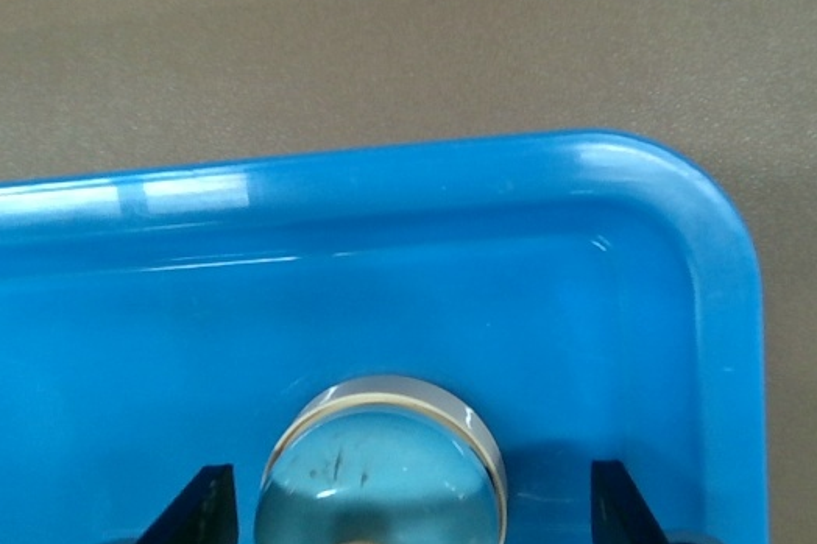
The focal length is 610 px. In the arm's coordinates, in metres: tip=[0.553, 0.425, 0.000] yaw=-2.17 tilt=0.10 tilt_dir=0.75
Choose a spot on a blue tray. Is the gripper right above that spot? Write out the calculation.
Blue tray: pixel (148, 320)
Spot straight below the gripper: (412, 472)
Gap right in the image ~ -0.072 m
Gap up in the image ~ 0.042 m
Image right, in the arm's axes = (cos(yaw), sin(yaw)) = (cos(-2.17), sin(-2.17)) = (-0.564, -0.826)
Image up, in the arm's axes = (-sin(yaw), cos(yaw)) = (0.826, -0.564)
Move = gap right * image right + gap up * image up = -0.072 * (-0.564, -0.826) + 0.042 * (0.826, -0.564) = (0.075, 0.036) m
Goal = tip + move = (0.553, 0.425) + (0.075, 0.036) = (0.628, 0.461) m
Length of the move = sqrt(0.075**2 + 0.036**2) = 0.083 m
Lined up (within 0.02 m)? 0.083 >= 0.02, so no
